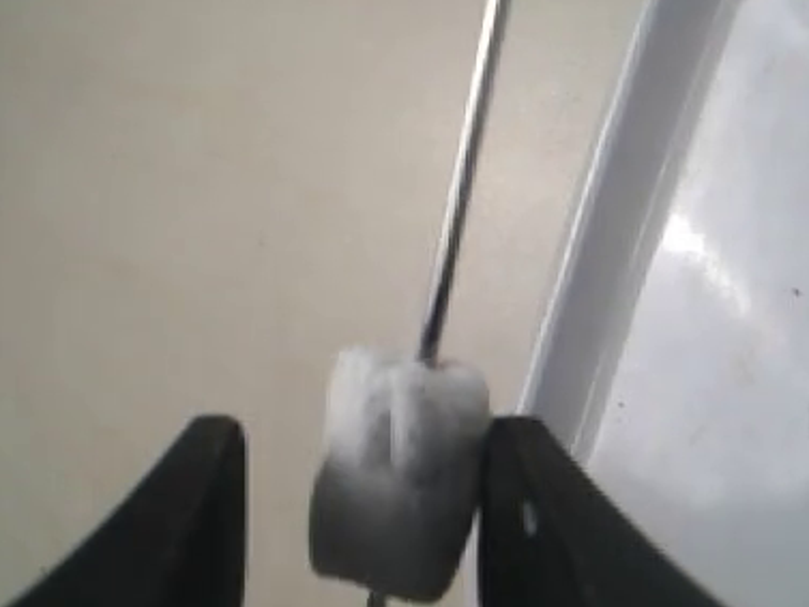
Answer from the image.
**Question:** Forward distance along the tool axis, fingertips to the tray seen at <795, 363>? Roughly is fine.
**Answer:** 8 cm

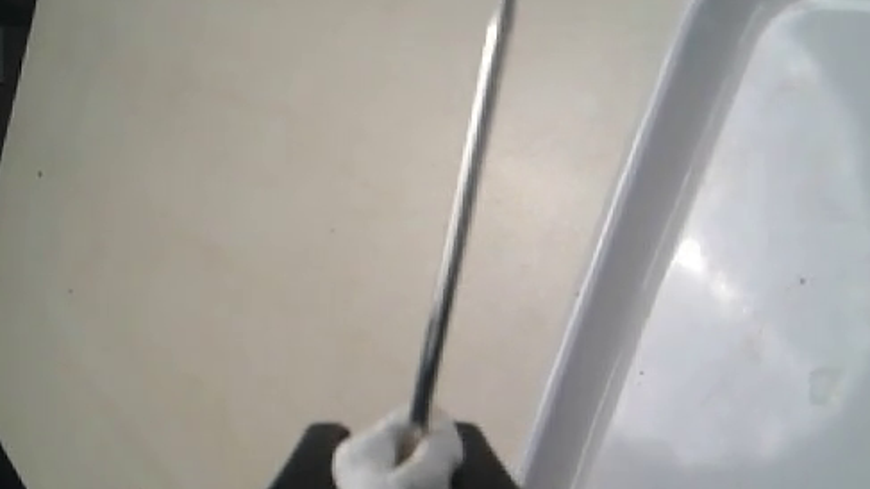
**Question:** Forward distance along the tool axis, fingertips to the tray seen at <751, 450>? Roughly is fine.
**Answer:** 8 cm

